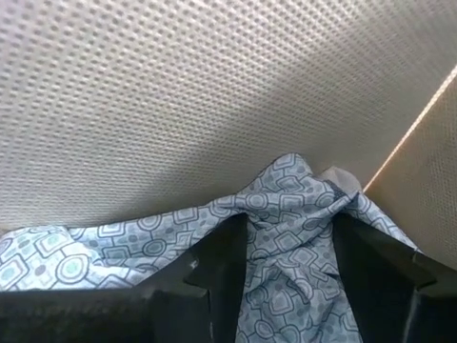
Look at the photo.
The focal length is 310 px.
To bring the fingertips to the pale blue geometric-print fabric at <280, 214>, the gripper must move 0.5 cm left, 0.6 cm up and 0.4 cm back.
